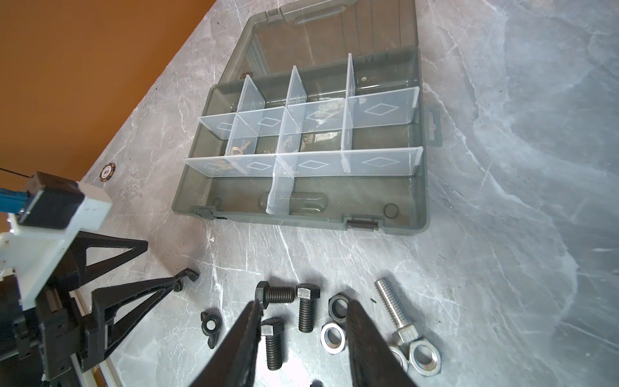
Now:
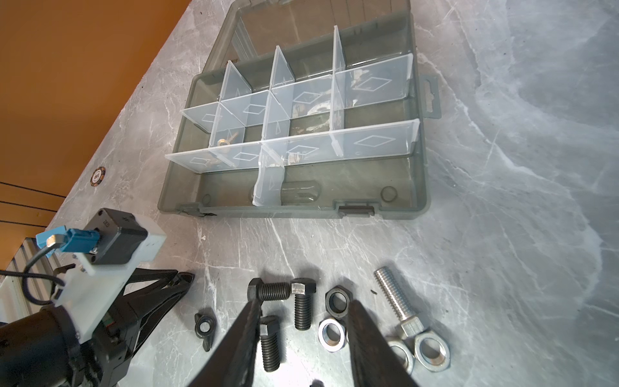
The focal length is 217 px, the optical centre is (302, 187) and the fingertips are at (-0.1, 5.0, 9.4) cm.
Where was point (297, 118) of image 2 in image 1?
[307, 133]
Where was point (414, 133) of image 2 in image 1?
[417, 158]
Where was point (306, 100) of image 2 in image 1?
[318, 118]
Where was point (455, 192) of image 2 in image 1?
[451, 213]
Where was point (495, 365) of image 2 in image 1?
[480, 373]
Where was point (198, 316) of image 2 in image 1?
[204, 315]
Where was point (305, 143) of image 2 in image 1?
[317, 159]
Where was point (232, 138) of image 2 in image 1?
[245, 147]
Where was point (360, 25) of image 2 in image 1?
[372, 55]
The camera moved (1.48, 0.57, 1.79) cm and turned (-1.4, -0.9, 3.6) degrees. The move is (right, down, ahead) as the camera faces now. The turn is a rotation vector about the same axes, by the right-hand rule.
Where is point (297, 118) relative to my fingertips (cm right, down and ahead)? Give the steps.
In image 1: (307, 133)
Lens distortion: small, but non-square pixels can throw off triangulation
Estimated depth ≈ 28.9 cm
Right of the camera ≈ -0.7 cm
Down from the camera ≈ -8.6 cm
Offset = (right, down, depth) - fingertips = (-0.7, -8.6, 28.9) - (-0.1, 5.0, 9.4) = (-0.6, -13.6, 19.5) cm
Between the fingers? no
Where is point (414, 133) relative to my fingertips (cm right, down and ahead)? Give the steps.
In image 1: (417, 158)
Lens distortion: small, but non-square pixels can throw off triangulation
Estimated depth ≈ 18.2 cm
Right of the camera ≈ 9.4 cm
Down from the camera ≈ -4.3 cm
Offset = (right, down, depth) - fingertips = (9.4, -4.3, 18.2) - (-0.1, 5.0, 9.4) = (9.5, -9.3, 8.8) cm
Between the fingers? no
